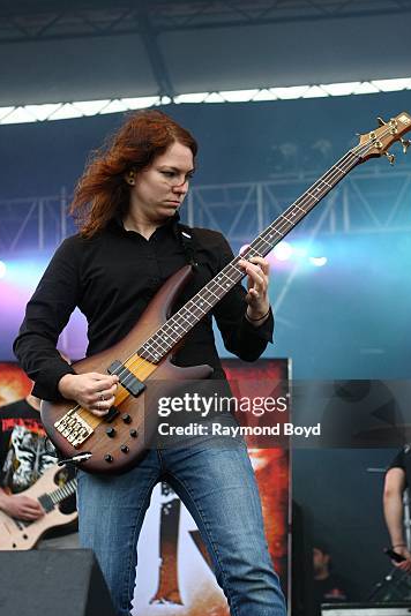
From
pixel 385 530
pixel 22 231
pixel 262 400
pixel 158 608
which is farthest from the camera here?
pixel 22 231

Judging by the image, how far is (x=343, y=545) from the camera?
486 cm

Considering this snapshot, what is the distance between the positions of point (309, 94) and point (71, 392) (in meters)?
3.59

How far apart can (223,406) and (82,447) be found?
1.14 ft

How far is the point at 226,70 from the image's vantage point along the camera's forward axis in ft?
17.5

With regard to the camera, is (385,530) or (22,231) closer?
(385,530)

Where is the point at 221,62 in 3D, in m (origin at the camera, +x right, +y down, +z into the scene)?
(0.09, -1.39, 5.28)

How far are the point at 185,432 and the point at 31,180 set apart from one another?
3.90 meters

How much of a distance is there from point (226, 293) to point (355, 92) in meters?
3.29

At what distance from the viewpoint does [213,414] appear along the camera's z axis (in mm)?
2234

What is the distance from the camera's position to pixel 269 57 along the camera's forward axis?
206 inches

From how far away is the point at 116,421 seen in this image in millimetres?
2232

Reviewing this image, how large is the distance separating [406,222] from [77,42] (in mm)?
2184

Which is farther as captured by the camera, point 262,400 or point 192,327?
point 262,400

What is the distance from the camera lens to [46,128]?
5.74m

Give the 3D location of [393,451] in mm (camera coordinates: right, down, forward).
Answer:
(1015, 778, 5096)

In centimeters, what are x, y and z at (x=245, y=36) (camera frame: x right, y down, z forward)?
(22, -151, 521)

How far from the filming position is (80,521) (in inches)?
88.8

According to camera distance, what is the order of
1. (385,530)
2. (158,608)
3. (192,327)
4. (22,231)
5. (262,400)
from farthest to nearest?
1. (22,231)
2. (385,530)
3. (158,608)
4. (262,400)
5. (192,327)

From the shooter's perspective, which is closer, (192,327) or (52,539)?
(192,327)

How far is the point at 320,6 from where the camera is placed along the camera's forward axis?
509 cm

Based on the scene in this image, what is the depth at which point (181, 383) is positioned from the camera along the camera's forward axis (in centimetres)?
225

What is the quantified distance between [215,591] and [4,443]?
1.19m
